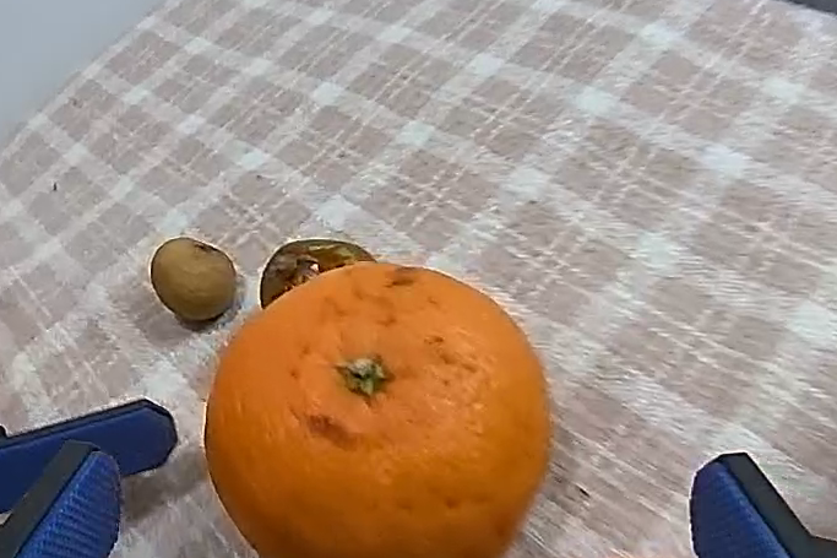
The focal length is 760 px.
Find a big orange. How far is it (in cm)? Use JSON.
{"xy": [378, 423], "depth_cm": 13.2}
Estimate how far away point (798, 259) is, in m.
0.182
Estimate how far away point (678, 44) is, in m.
0.243
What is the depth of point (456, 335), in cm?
14.3
